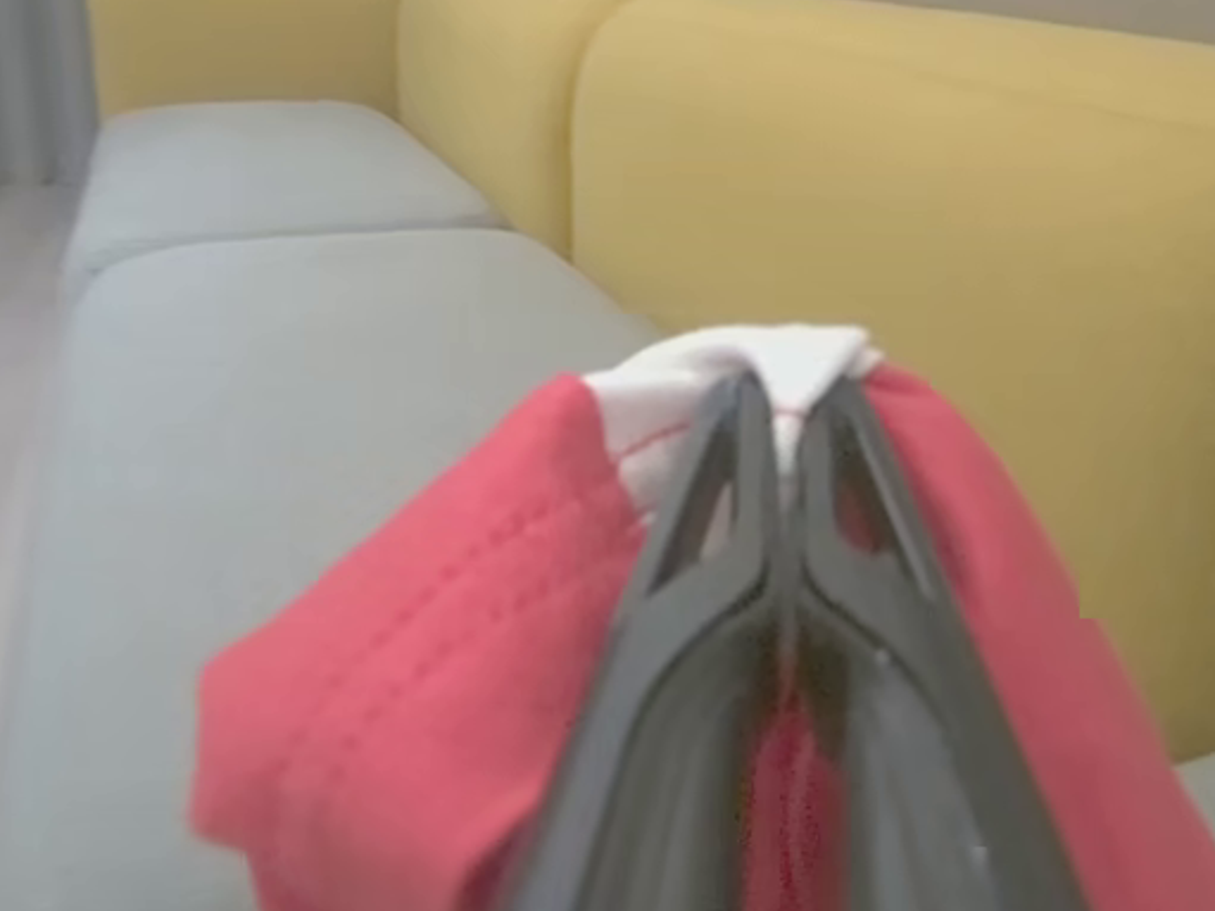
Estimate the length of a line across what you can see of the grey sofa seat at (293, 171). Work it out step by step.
Physical span ≈ 56.1 cm
Edge pixels: (82, 205), (427, 150)
Apparent span = √((427 − 82)² + (205 − 150)²) = 349 px
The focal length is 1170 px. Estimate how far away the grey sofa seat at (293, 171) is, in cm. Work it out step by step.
Distance from the camera = focal length × physical span / apparent span = 1170 × 56.1 / 349 = 188.1 cm
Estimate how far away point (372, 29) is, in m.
2.56
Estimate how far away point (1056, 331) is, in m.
0.73
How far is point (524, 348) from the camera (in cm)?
108.5
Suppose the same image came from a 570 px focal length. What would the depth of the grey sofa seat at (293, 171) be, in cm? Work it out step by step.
Distance from the camera = focal length × physical span / apparent span = 570 × 56.1 / 349 = 91.6 cm
